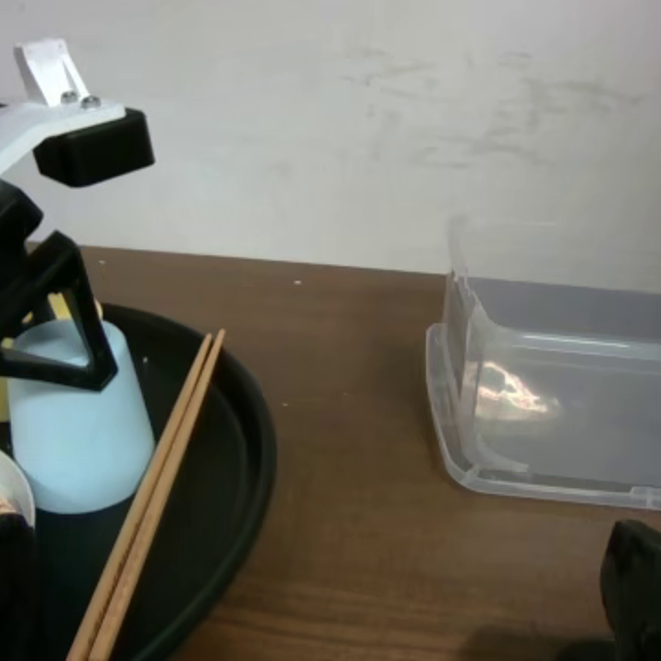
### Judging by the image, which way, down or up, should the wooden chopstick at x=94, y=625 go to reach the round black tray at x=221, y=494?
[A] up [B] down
A

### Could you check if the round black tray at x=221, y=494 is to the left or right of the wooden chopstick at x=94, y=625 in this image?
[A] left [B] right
B

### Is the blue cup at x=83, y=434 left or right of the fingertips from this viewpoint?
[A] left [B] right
A

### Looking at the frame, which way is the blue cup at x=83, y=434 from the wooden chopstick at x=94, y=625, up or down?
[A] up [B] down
A

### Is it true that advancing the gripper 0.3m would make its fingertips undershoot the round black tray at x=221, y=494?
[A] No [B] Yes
A

